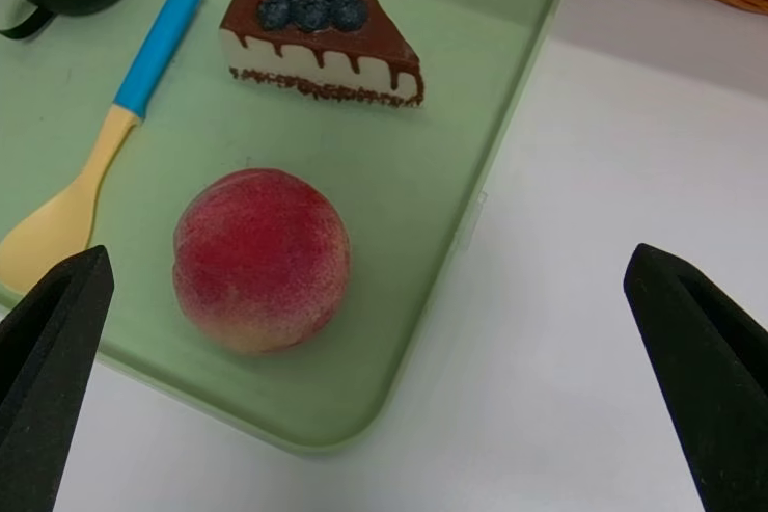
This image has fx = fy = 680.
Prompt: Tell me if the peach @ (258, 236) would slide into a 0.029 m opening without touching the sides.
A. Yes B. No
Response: B.

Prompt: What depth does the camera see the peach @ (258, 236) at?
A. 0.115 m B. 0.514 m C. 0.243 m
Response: C.

